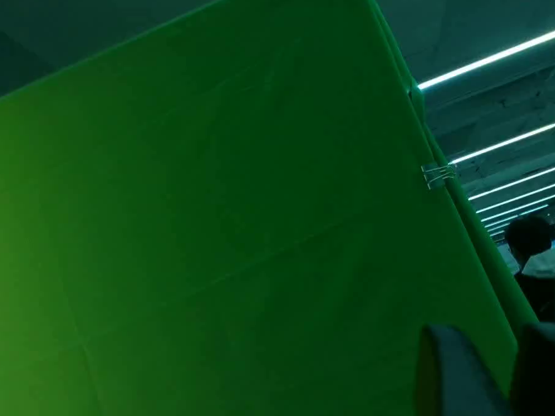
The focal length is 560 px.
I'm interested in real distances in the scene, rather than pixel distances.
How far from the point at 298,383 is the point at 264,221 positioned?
0.216 m

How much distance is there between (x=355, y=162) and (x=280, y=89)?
0.503 feet

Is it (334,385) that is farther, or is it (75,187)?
(75,187)

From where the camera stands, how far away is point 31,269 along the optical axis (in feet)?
2.717

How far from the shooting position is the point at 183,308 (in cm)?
76.0

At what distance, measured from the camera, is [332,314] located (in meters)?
0.714

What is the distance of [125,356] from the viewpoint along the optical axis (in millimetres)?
765

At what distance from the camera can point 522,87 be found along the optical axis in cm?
483.3

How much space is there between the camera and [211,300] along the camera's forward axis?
29.64 inches

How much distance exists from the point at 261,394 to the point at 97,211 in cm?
35.3

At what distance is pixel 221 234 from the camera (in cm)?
76.8

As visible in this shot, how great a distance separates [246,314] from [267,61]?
0.360 m

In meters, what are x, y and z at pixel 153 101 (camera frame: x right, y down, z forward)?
(-0.182, -0.157, 0.829)

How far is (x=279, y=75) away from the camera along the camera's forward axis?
31.41 inches

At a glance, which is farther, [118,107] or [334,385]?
[118,107]

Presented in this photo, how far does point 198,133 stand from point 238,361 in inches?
12.79

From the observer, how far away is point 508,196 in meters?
6.374

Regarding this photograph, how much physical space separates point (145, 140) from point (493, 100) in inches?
181.97

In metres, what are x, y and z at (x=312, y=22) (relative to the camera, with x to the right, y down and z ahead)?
(0.050, -0.265, 0.802)

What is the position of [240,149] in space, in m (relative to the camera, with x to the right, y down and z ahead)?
(-0.052, -0.083, 0.788)
